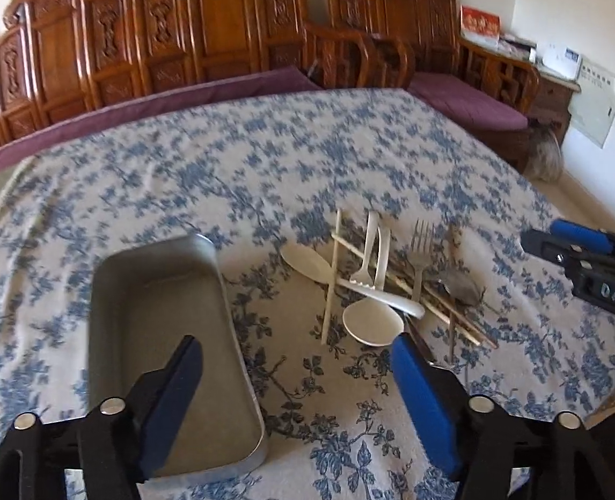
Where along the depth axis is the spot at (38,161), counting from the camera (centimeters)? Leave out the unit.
52.9
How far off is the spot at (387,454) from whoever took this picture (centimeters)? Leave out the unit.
21.2
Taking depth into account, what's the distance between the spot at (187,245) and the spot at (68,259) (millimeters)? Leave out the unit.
194
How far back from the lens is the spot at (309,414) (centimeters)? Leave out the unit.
23.7
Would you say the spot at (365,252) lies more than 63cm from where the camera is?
No.
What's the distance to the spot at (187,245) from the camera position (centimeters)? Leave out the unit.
29.9
